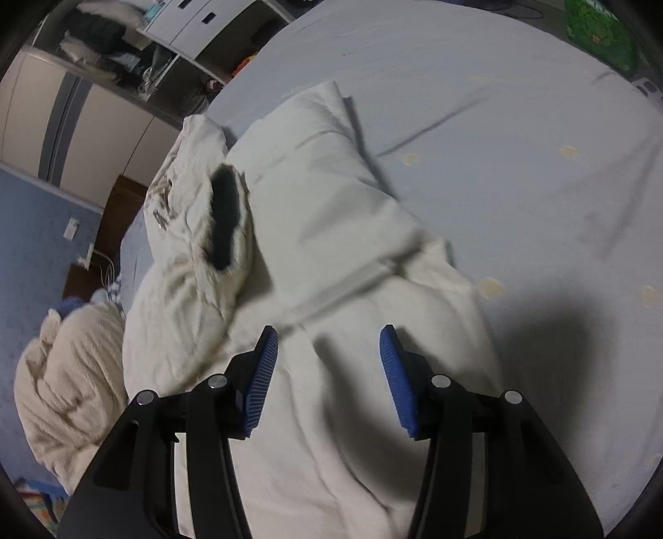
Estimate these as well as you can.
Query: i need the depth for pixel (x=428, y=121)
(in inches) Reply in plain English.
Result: From the lens, pixel (x=428, y=121) is about 6.9 inches away.
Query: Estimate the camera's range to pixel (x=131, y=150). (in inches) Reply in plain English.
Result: The photo places pixel (x=131, y=150) at a depth of 42.7 inches.
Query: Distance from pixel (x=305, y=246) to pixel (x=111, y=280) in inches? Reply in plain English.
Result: Pixel (x=111, y=280) and pixel (x=305, y=246) are 61.6 inches apart.
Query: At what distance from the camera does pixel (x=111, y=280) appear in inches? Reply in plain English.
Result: The camera's distance to pixel (x=111, y=280) comes out to 42.3 inches.
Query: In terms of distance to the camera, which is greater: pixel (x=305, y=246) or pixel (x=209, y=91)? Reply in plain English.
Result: Looking at pixel (x=305, y=246) and pixel (x=209, y=91), the one further back is pixel (x=209, y=91).
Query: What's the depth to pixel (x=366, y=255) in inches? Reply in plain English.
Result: Pixel (x=366, y=255) is at a depth of 5.3 inches.
